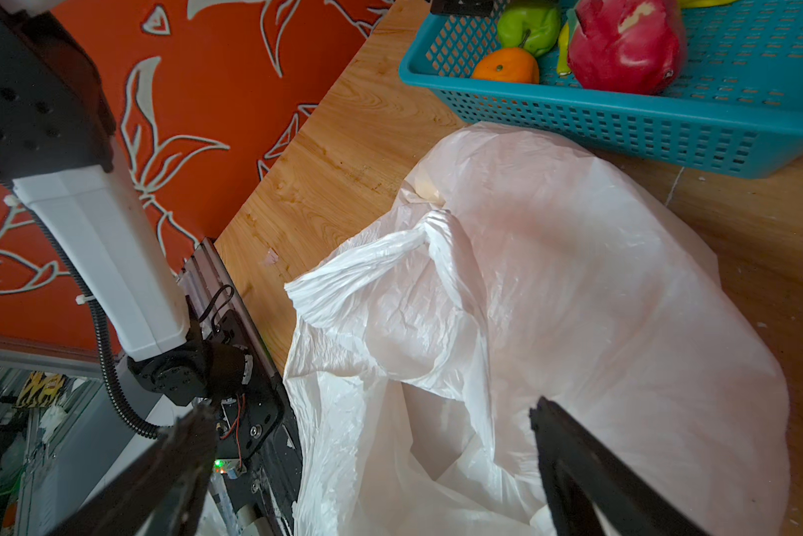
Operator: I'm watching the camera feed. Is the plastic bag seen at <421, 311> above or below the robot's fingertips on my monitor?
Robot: above
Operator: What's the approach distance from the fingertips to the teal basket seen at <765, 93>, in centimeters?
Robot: 22.2cm
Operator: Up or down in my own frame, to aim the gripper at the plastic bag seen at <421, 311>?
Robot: down
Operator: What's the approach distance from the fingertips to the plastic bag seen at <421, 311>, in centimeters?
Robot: 8.8cm
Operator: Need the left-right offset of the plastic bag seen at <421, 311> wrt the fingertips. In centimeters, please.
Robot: 2.8cm right
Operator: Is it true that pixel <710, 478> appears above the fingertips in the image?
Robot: no
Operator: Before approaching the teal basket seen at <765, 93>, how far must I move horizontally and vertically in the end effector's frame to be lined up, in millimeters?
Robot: 320mm right / 57mm up
